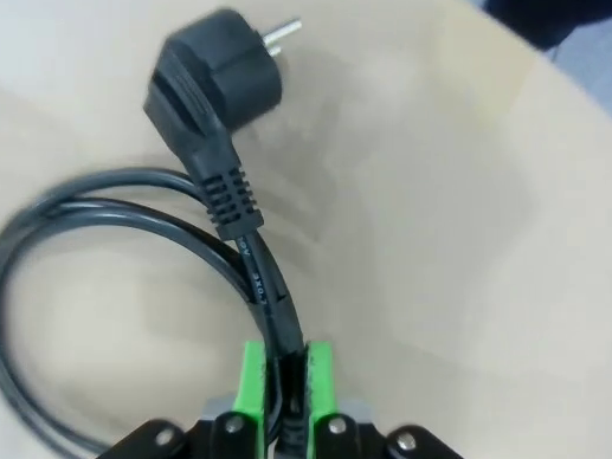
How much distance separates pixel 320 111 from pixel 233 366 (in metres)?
0.112

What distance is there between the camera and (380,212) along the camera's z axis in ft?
0.531

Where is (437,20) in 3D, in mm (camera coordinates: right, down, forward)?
(48, -79, 143)

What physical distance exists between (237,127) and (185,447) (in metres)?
0.090

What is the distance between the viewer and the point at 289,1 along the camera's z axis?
144 mm

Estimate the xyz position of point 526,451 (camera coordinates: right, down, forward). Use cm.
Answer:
(11.9, 11.8, 18.9)

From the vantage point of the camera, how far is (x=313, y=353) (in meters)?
0.136

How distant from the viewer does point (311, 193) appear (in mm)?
161

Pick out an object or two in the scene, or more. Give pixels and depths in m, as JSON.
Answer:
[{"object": "black plug", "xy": [205, 75], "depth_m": 0.113}]

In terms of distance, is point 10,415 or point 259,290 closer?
point 259,290

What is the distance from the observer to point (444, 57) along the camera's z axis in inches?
5.76

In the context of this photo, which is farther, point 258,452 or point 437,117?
point 437,117

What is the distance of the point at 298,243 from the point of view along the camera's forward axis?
166mm

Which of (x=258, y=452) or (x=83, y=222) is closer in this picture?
(x=258, y=452)

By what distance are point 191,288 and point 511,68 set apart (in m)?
0.156

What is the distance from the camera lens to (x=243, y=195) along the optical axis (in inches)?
4.98

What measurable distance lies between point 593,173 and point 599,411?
13.3 cm

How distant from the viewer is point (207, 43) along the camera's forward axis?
113 millimetres
